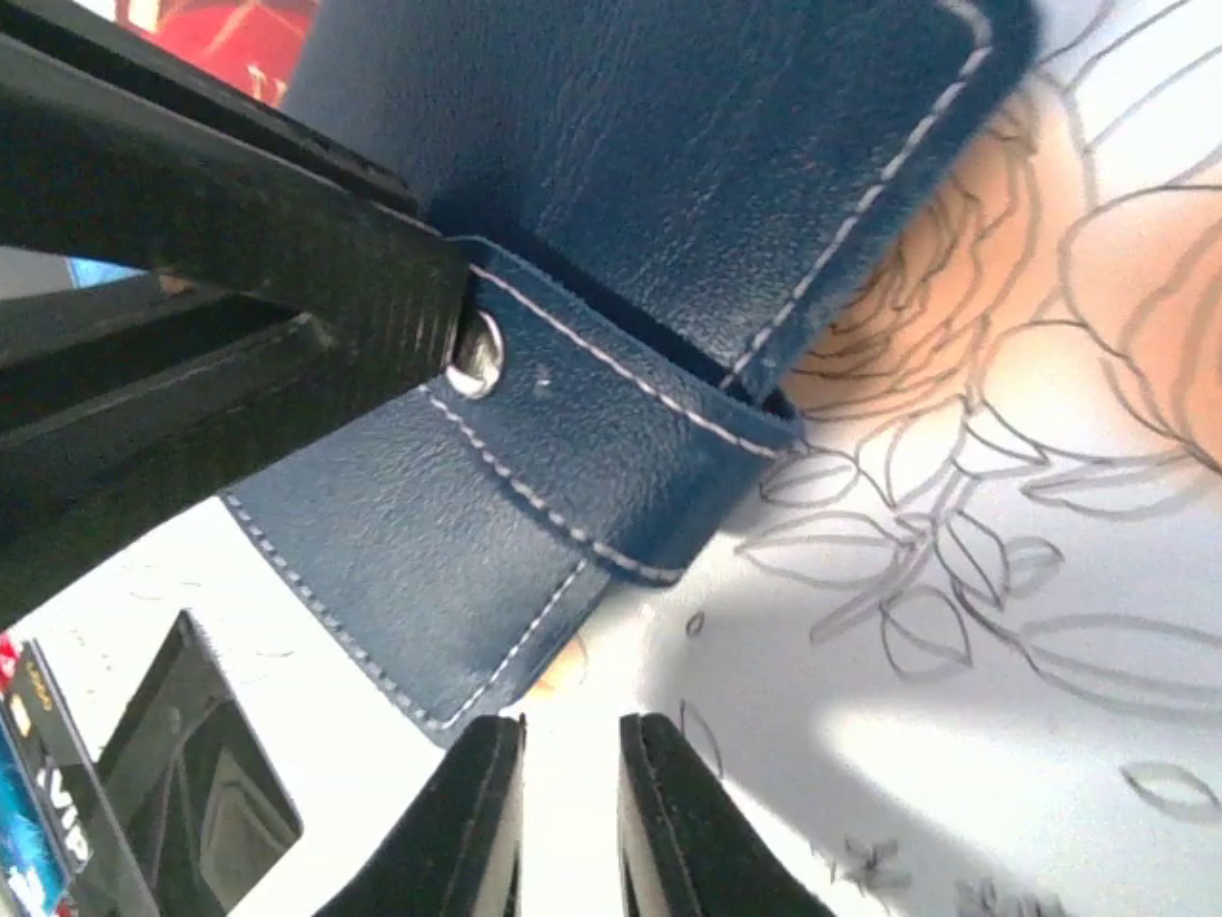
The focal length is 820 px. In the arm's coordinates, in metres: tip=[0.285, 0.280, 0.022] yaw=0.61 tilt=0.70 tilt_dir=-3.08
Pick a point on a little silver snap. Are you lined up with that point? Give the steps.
Little silver snap: at (474, 371)
Going straight down, the gripper lands at: (640, 721)
Offset right in the picture ≈ -0.008 m
Offset up in the picture ≈ 0.045 m
Picture right, in the arm's axes = (cos(yaw), sin(yaw)) = (cos(0.61), sin(0.61)) = (0.820, 0.573)
Picture up, in the arm's axes = (-sin(yaw), cos(yaw)) = (-0.573, 0.820)
Move = offset right × picture right + offset up × picture up = -0.008 × (0.820, 0.573) + 0.045 × (-0.573, 0.820) = (-0.032, 0.032) m
Target = tip + move = (0.285, 0.280) + (-0.032, 0.032) = (0.253, 0.312) m
Distance to move = √((-0.032)² + 0.032²) = 0.045 m
Lined up (within 0.02 m)? 0.045 ≥ 0.02, so no
